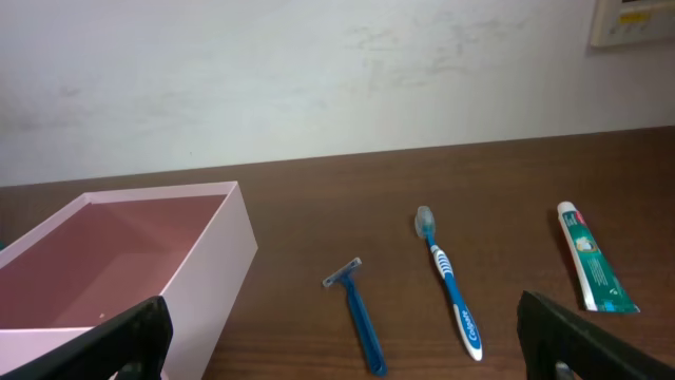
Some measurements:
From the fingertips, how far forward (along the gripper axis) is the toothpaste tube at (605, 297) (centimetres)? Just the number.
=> 14.4
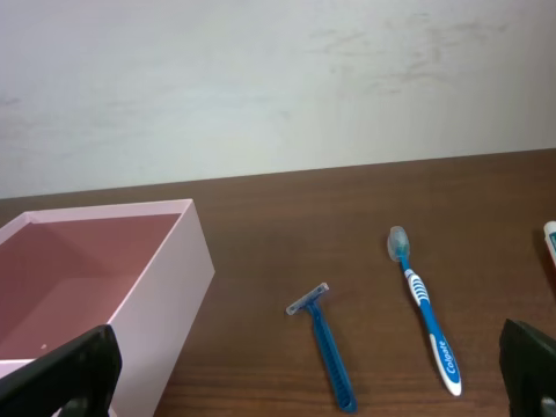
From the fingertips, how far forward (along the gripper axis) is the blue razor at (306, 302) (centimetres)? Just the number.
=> 20.6
